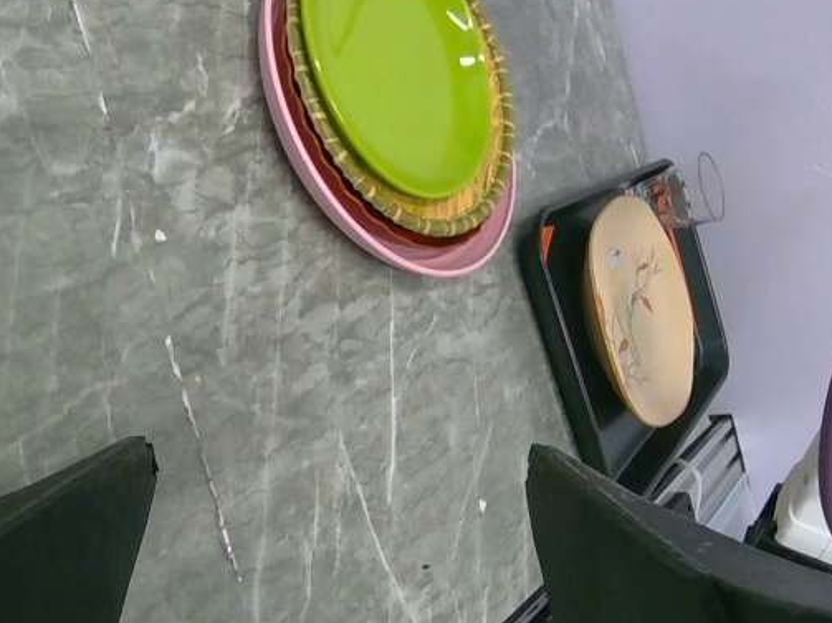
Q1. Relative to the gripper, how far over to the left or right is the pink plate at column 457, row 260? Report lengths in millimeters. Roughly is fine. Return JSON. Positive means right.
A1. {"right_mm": 57}

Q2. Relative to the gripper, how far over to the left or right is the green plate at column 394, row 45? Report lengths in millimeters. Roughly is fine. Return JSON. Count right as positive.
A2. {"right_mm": 18}

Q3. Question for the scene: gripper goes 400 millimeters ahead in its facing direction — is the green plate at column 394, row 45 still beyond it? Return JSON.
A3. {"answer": false}

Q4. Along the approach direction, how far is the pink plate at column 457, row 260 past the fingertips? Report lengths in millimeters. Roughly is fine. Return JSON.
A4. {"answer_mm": 212}

